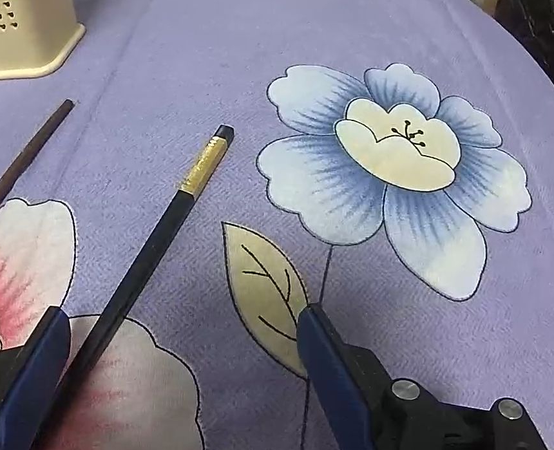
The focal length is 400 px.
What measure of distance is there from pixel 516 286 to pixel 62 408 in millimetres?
176

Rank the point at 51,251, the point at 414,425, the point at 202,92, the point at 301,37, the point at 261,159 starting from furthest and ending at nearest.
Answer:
1. the point at 301,37
2. the point at 202,92
3. the point at 261,159
4. the point at 51,251
5. the point at 414,425

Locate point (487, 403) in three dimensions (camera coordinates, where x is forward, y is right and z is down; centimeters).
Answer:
(11.7, 7.9, 6.2)

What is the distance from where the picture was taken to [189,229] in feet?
0.475

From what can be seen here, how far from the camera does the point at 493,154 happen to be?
0.186 m

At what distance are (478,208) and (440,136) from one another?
4.4 cm

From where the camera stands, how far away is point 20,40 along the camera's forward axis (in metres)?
0.174

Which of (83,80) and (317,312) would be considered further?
(83,80)

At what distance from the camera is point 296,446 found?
10.7 cm

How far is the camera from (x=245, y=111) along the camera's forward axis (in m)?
0.184

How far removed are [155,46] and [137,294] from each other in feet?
0.523

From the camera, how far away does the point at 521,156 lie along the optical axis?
0.188 m

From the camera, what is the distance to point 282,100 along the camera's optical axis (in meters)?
0.191

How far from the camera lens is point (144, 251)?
5.41 inches

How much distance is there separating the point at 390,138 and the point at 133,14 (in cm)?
19.2

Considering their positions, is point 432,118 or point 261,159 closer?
point 261,159

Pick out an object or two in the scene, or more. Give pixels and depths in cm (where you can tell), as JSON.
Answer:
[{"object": "purple floral cloth", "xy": [312, 18], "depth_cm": 24.4}, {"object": "gold band", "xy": [202, 165]}]

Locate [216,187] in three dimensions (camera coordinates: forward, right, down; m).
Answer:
(0.157, -0.024, -0.015)
